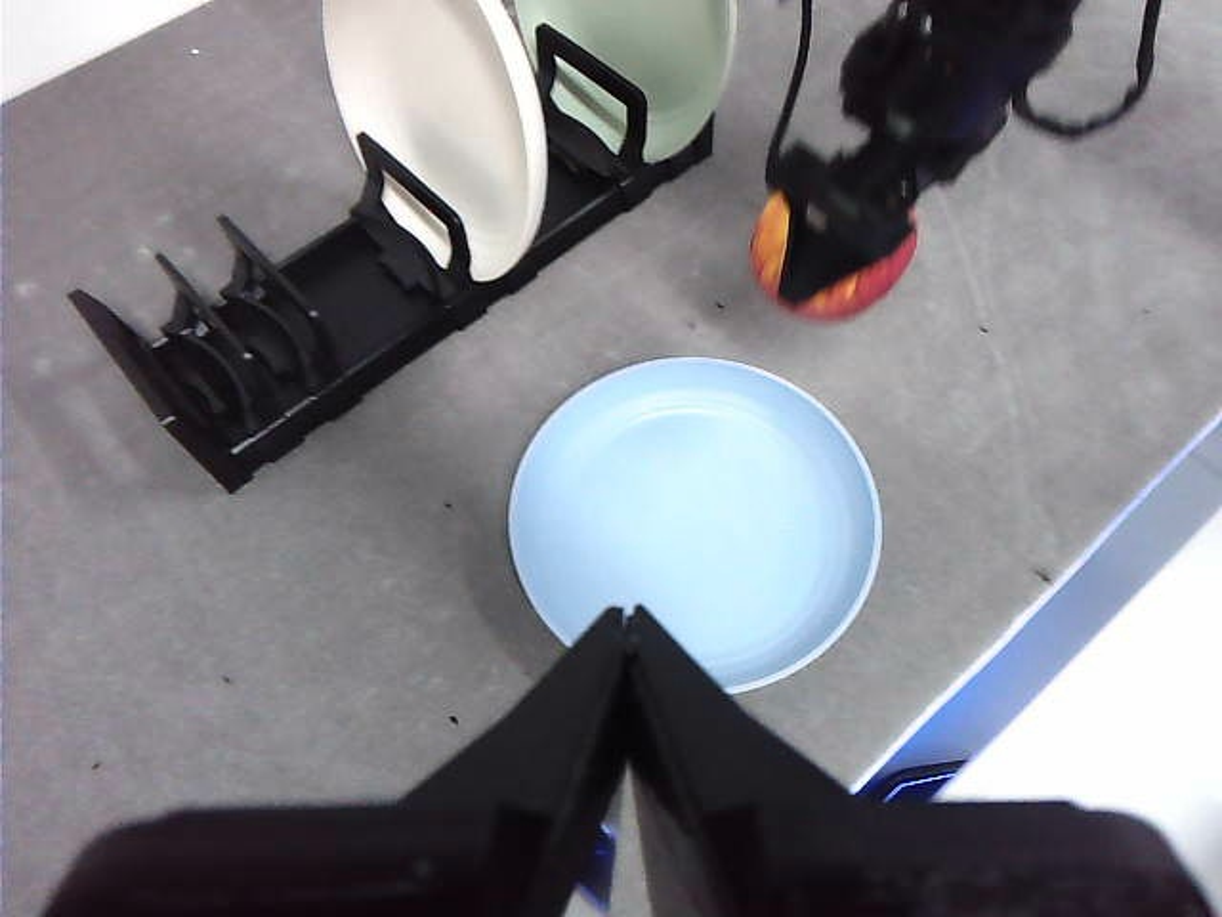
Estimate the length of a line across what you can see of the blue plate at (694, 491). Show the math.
Real size: about 20.2 cm
Edges: (519, 464), (875, 568)
Size in the image = sqrt((875 - 519)^2 + (568 - 464)^2) = 371 px
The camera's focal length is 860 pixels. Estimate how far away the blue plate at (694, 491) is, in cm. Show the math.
Distance = focal length * real size / size in the image = 860 * 20.2 / 371 = 46.8 cm
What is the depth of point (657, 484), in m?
0.499
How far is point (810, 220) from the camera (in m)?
0.445
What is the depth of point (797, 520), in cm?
48.4
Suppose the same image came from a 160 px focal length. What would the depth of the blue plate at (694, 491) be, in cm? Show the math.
Distance = focal length * real size / size in the image = 160 * 20.2 / 371 = 8.7 cm
